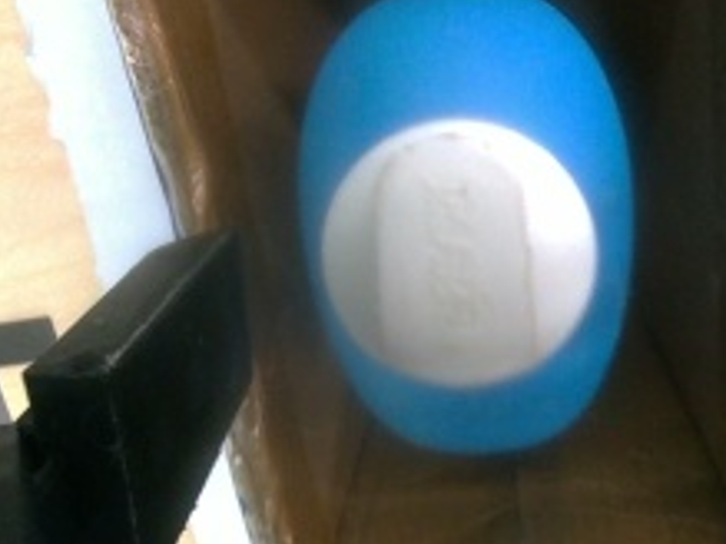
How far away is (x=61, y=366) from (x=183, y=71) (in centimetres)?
6.6

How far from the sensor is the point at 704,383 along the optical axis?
0.504ft

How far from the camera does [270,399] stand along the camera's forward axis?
0.471ft

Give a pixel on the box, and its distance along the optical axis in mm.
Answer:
(704, 187), 138 mm

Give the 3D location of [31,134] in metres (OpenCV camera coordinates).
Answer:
(-0.141, -0.059, 0.320)

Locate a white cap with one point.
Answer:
(462, 280)

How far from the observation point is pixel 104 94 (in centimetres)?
29.6

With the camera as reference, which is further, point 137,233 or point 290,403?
point 137,233

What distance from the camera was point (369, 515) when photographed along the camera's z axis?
17.1 centimetres

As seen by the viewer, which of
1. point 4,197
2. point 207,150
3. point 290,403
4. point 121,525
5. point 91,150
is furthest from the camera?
point 4,197

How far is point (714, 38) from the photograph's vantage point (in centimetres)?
12.2

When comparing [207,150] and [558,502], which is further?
[558,502]

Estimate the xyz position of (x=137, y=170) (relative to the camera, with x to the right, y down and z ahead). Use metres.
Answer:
(-0.091, -0.042, 0.303)

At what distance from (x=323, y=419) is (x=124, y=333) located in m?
0.10

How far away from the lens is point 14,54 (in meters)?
0.31

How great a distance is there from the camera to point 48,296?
346 mm

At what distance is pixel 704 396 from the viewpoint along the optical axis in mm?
155

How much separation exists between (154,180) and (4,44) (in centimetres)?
8.5
